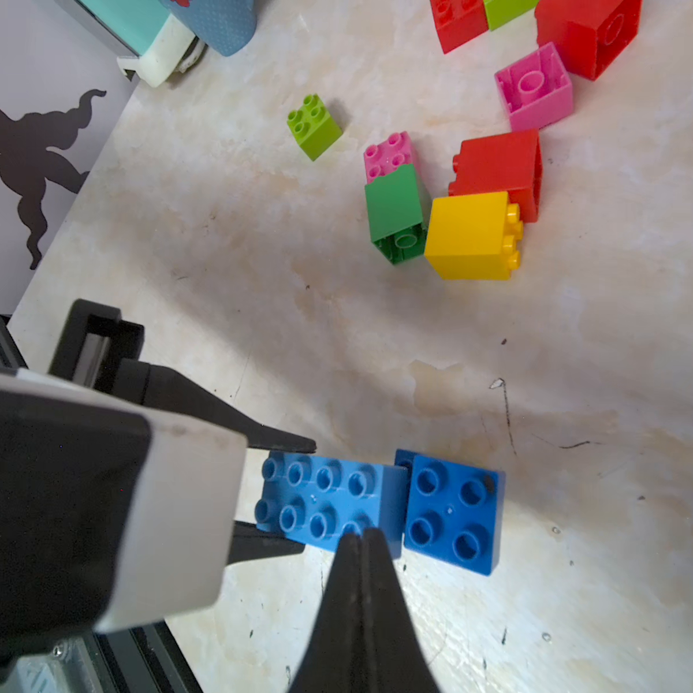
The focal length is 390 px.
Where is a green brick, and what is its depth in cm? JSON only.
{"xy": [398, 200], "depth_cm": 22.3}
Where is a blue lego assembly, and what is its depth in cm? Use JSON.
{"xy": [325, 496], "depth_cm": 15.4}
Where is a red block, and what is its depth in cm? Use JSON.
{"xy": [591, 27], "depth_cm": 19.5}
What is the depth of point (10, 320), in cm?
50.5
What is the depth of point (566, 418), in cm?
18.2
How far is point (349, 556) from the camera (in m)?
0.082
